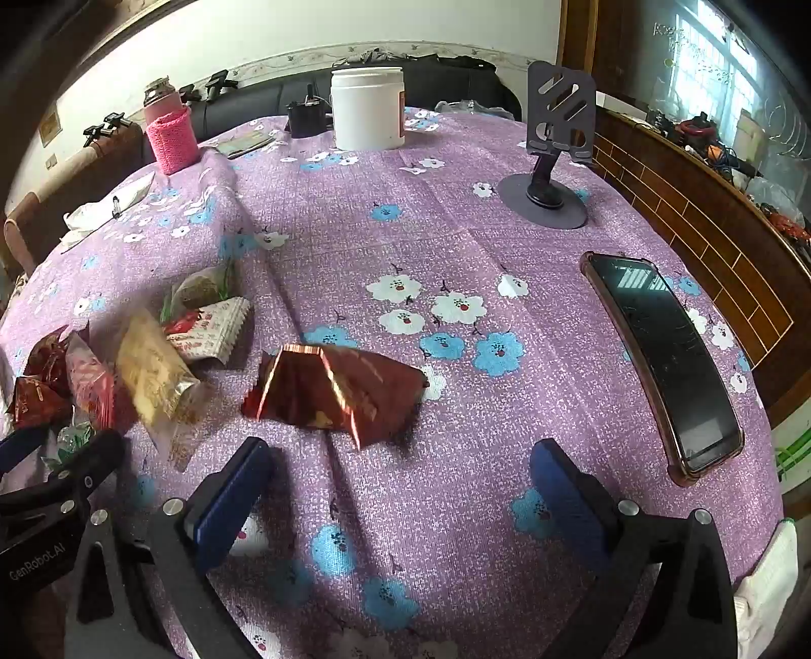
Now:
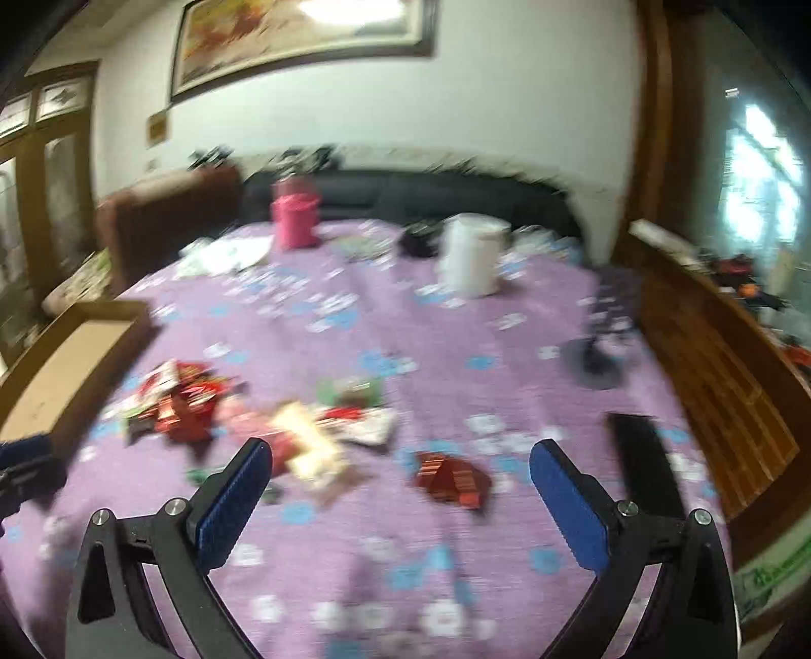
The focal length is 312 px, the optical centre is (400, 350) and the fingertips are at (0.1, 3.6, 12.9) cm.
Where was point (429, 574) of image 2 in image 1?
[317, 580]
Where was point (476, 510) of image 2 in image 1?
[390, 440]
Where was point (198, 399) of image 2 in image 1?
[48, 370]
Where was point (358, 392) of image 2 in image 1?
[199, 288]
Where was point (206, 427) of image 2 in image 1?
[68, 399]
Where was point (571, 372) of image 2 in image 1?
[518, 210]
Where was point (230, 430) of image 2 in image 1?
[77, 392]
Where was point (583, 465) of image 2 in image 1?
[567, 332]
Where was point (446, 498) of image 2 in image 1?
[326, 431]
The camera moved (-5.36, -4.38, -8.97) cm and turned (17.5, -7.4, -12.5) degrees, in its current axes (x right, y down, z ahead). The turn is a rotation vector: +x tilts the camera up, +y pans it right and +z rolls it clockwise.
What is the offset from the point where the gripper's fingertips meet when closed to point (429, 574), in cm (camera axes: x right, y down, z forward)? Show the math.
In image 1: (317, 580)
Lens distortion: too large to triangulate
Estimated depth ≈ 15.2 cm
Right of the camera ≈ 1.7 cm
Down from the camera ≈ 13.6 cm
Offset = (right, down, depth) − fingertips = (1.7, 13.6, 15.2) − (0.1, 3.6, 12.9) = (1.6, 10.0, 2.3) cm
Would the fingertips close on that exact spot? no
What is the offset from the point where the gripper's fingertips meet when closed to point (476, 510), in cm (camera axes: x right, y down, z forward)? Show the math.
In image 1: (390, 440)
Lens distortion: too large to triangulate
Estimated depth ≈ 19.1 cm
Right of the camera ≈ 5.2 cm
Down from the camera ≈ 11.1 cm
Offset = (right, down, depth) − fingertips = (5.2, 11.1, 19.1) − (0.1, 3.6, 12.9) = (5.1, 7.5, 6.2) cm
Would the fingertips close on that exact spot? no
